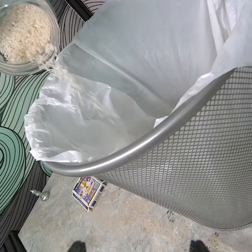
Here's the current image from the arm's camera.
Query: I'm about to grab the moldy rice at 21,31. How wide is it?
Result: Roughly 5.8 cm
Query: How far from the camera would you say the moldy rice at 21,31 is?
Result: Roughly 21.6 cm
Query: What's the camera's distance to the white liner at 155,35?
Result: Roughly 33.6 cm
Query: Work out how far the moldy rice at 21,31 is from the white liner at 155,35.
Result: Roughly 19.1 cm
